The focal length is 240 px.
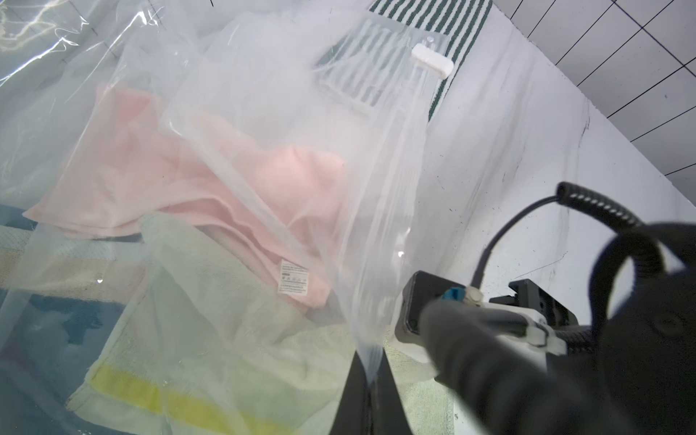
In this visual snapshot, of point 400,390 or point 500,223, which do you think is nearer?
point 400,390

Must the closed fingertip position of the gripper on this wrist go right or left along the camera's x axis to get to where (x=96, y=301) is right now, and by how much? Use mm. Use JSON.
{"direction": "left", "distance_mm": 244}

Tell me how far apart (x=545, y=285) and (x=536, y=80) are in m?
0.34

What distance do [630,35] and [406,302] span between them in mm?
590

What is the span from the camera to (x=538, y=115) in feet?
1.35

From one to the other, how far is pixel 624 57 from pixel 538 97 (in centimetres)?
15.4

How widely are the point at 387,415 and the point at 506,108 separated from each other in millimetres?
468

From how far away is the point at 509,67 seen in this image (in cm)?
43.2

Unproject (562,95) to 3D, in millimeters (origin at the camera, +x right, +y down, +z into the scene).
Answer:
(366, -205, 436)

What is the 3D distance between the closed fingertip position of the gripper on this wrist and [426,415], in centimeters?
22.8

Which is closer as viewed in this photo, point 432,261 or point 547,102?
point 432,261

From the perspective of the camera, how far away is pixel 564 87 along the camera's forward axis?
1.455 ft

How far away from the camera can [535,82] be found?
43.3 centimetres

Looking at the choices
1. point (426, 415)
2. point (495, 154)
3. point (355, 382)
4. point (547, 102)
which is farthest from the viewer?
point (547, 102)

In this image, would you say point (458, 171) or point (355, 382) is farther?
point (458, 171)

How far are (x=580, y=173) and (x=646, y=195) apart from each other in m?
0.12

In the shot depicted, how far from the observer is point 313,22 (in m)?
0.39

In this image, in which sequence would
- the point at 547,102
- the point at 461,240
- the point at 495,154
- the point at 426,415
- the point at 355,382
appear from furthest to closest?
the point at 547,102 → the point at 495,154 → the point at 461,240 → the point at 426,415 → the point at 355,382

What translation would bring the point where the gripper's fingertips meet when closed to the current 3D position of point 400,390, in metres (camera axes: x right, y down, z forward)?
(0.045, 0.121, 0.164)

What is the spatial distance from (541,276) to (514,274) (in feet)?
0.13

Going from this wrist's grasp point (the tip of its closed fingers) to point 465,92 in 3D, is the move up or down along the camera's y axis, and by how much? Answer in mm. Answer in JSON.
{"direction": "up", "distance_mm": 241}

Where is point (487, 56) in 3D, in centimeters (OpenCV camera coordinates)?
(22.9, -26.8, 43.2)

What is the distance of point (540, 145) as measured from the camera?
392mm

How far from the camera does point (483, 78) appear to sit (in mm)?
413

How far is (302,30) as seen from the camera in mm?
376

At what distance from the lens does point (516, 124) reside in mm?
396

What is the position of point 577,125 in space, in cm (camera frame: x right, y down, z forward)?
(37.8, -14.9, 42.0)
